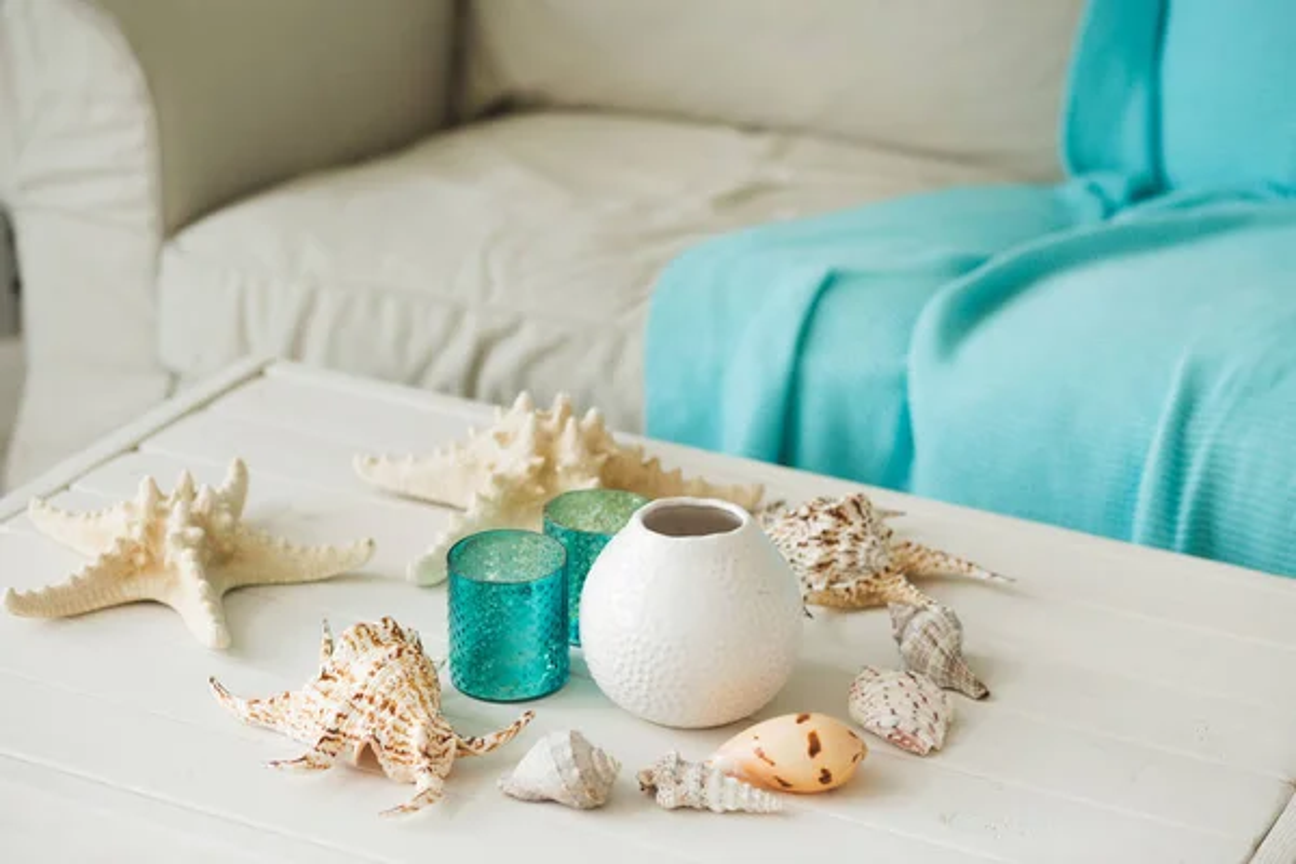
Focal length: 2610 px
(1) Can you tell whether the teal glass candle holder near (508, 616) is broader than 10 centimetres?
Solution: no
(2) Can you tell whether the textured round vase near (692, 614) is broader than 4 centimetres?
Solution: yes
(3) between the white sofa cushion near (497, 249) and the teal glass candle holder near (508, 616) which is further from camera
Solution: the white sofa cushion
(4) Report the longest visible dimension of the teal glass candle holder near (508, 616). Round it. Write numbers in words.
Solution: eight centimetres
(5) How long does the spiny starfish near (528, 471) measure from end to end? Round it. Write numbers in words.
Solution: twenty-two centimetres
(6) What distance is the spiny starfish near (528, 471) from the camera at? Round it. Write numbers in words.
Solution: one hundred forty-one centimetres
